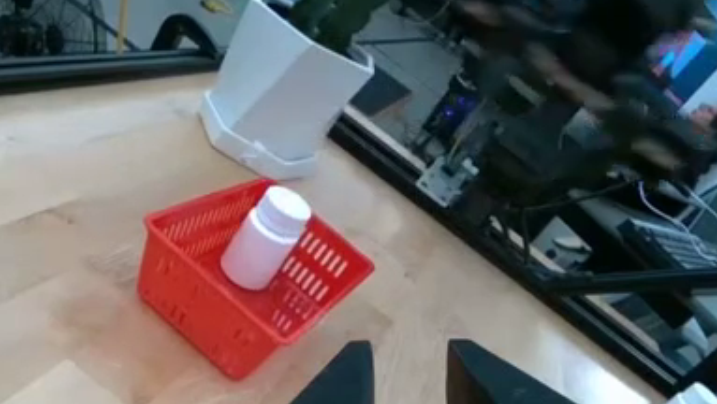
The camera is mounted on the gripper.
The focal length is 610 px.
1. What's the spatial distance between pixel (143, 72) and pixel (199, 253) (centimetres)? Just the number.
27.4
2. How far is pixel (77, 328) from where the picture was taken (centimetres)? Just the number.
33.1
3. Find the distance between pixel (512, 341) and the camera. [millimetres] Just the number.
639
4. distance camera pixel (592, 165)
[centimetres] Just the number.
41.9
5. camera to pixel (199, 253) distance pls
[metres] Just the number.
0.436
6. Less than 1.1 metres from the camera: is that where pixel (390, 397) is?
yes
